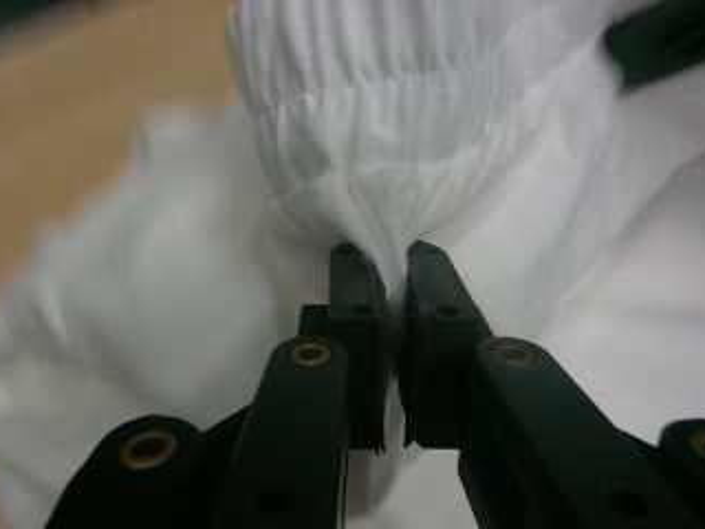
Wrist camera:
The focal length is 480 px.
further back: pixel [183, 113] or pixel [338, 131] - Pixel [183, 113].
